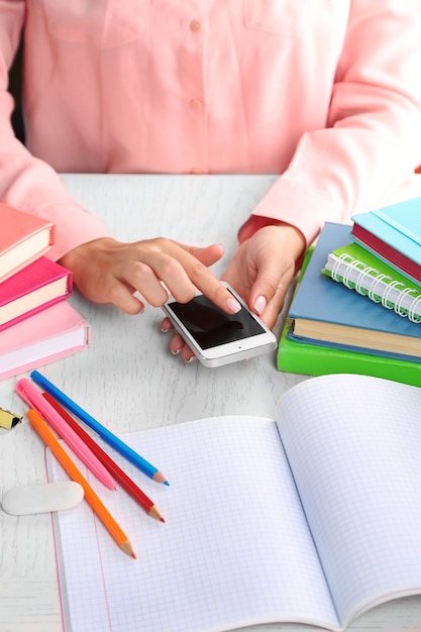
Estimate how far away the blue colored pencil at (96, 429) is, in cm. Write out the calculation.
Edge pixels: (31, 373), (168, 486)
Physical size across the view ~ 16.1 cm
Size in pixels = sqrt((168 - 31)**2 + (486 - 373)**2) = 178 px
Focal length ~ 750 px
Distance from the camera = focal length * physical size / size in pixels = 750 * 16.1 / 178 = 67.8 cm
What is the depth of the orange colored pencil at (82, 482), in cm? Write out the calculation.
Edge pixels: (29, 410), (135, 559)
Physical size across the view ~ 15.3 cm
Size in pixels = sqrt((135 - 29)**2 + (559 - 410)**2) = 183 px
Distance from the camera = focal length * physical size / size in pixels = 750 * 15.3 / 183 = 62.7 cm
